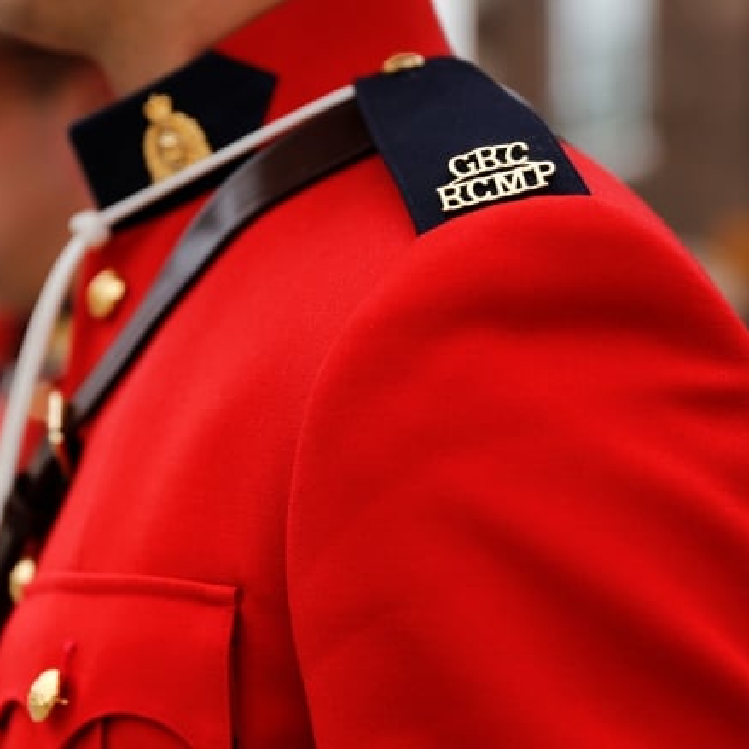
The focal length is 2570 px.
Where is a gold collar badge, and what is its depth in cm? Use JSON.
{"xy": [171, 139], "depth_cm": 121.1}
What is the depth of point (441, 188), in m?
1.062
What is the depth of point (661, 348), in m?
1.014
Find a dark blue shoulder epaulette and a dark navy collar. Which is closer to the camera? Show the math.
Dark blue shoulder epaulette: at (459, 140), depth ≈ 108.4 cm
Dark navy collar: at (191, 96), depth ≈ 119.8 cm
Compare the depths: 108.4 < 119.8
Answer: dark blue shoulder epaulette
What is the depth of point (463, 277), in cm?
101.2
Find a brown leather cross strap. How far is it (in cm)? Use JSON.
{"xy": [166, 292], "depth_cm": 118.0}
